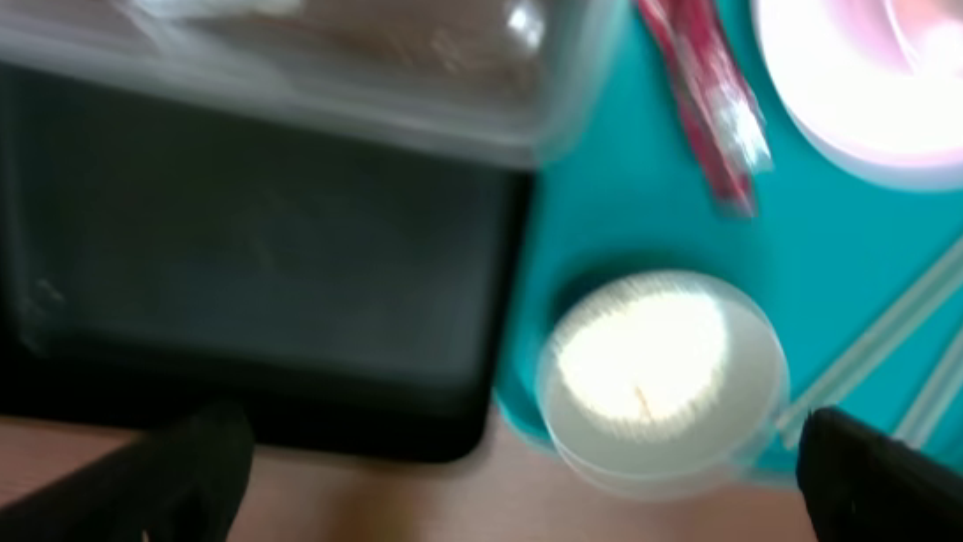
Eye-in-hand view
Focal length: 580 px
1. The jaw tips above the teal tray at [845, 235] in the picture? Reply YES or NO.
NO.
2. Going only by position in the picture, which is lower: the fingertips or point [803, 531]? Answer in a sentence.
Point [803, 531] is lower in the picture.
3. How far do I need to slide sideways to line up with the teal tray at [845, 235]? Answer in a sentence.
Lining my fingers up with the teal tray at [845, 235] takes a sideways move of 169 mm right.
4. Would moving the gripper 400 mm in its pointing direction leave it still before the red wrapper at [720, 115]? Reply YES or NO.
NO.
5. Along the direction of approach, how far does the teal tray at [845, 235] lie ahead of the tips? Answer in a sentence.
The approach-axis offset between the TCP and the teal tray at [845, 235] is 200 mm.
